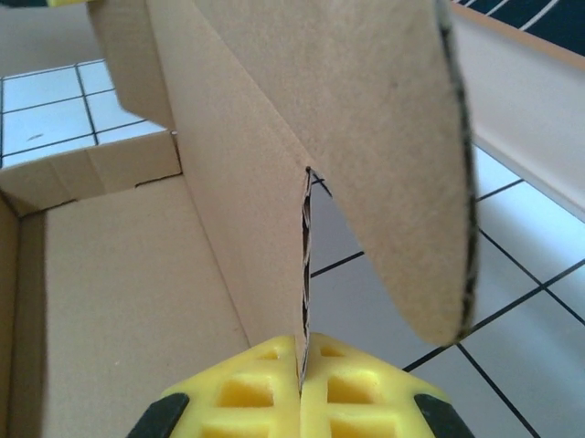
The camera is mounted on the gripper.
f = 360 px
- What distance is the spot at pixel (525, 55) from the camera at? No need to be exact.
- I'd estimate 15 inches.
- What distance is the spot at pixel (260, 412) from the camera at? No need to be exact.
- I'd estimate 2 inches.
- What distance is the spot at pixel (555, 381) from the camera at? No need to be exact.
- I'd estimate 10 inches.
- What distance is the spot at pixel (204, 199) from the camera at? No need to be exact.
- I'd estimate 11 inches.
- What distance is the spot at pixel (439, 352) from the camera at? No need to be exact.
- I'd estimate 10 inches.
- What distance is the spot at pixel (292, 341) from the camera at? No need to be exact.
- I'd estimate 3 inches.
